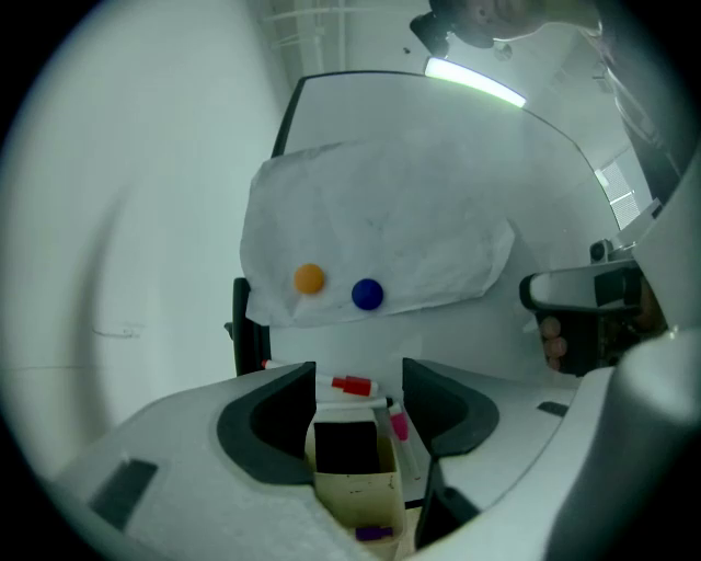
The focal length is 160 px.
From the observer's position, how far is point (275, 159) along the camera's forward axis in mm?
176

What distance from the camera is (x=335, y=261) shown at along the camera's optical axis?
163 mm

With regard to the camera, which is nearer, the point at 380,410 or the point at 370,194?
the point at 380,410

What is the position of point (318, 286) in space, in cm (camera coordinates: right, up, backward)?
(-3.3, -0.6, -15.7)

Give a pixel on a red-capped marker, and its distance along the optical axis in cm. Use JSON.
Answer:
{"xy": [352, 384], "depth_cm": 13.6}

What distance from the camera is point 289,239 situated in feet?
0.55

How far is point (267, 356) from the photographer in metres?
0.15

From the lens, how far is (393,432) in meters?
0.13

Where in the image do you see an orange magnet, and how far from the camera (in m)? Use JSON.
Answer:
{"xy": [309, 278], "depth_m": 0.158}

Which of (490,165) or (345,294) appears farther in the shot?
(490,165)

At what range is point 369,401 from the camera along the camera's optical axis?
0.14 m

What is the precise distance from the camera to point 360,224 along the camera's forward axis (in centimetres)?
16.5

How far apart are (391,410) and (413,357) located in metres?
0.06

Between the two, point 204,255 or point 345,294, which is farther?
point 204,255

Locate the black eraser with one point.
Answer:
(348,447)

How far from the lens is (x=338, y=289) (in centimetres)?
15.8

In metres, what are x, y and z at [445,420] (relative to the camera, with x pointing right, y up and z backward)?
(0.035, -0.054, -0.048)

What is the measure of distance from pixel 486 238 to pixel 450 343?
0.11 meters

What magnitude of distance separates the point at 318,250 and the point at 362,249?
0.146ft

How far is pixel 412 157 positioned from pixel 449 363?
228mm

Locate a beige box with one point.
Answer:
(354, 482)

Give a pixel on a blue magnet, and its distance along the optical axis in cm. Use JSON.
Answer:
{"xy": [367, 293], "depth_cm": 15.0}
